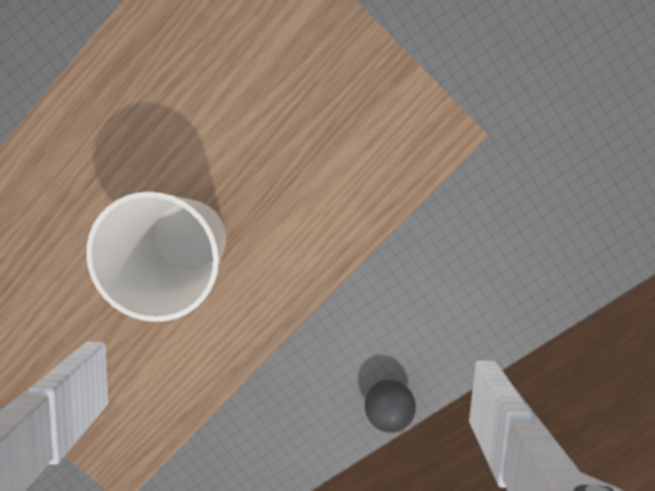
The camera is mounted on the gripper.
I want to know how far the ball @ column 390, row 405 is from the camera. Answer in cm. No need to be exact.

42 cm

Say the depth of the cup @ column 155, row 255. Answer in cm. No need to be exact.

43 cm

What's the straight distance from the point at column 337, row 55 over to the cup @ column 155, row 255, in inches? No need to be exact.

8 in

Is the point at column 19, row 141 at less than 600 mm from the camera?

yes

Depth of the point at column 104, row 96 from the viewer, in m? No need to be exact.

0.42 m

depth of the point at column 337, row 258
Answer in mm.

439 mm

